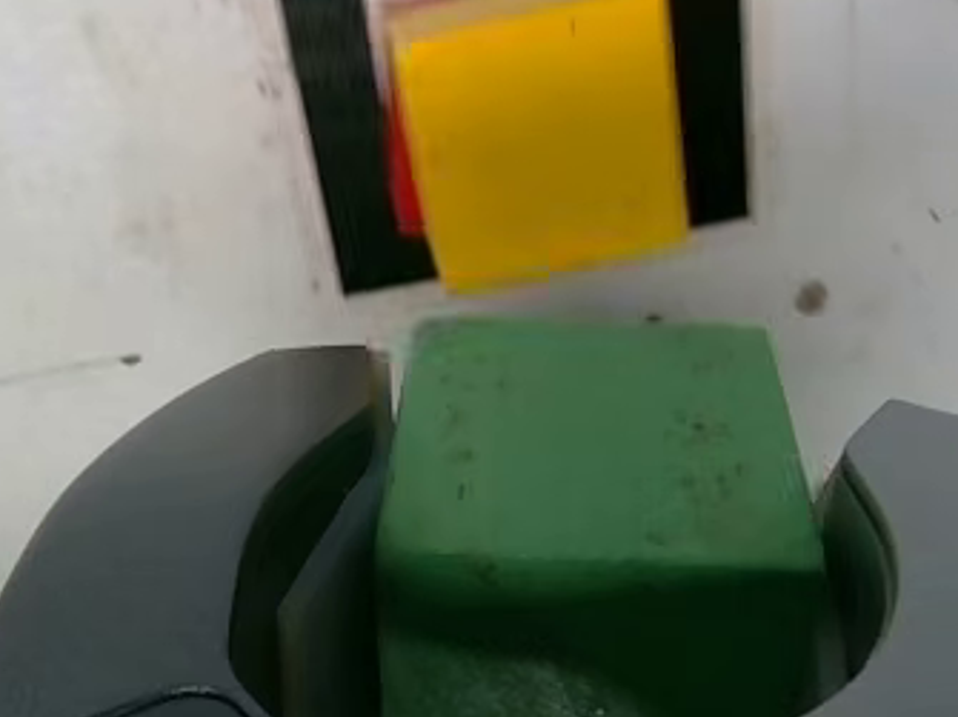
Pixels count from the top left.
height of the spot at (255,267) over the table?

Its height is 0 mm.

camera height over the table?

It's 257 mm up.

